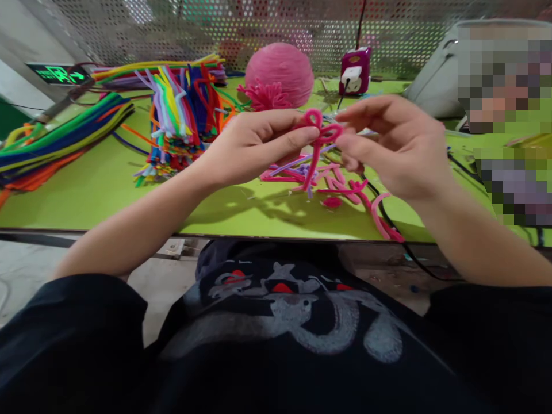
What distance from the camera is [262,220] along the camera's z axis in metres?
0.254

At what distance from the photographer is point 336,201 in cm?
26.9

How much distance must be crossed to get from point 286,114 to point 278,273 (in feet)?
0.936

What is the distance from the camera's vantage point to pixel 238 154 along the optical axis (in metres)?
0.151

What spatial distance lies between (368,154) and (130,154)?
1.326 ft

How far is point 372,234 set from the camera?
25.0cm

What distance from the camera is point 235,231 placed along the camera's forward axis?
245 millimetres

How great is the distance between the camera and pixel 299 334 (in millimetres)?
163

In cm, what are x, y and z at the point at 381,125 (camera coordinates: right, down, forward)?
(9.5, -9.7, 16.6)

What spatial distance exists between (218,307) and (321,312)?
0.107 meters

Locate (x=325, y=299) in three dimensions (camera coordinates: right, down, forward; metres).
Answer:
(0.056, 0.140, 0.206)

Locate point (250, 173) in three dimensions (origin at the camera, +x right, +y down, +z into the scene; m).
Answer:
(-0.023, -0.040, 0.162)

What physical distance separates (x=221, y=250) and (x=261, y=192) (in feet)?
0.732

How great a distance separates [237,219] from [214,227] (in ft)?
0.112

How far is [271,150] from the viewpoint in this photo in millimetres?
151

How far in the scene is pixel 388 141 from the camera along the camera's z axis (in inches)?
6.77

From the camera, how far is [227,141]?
152 mm
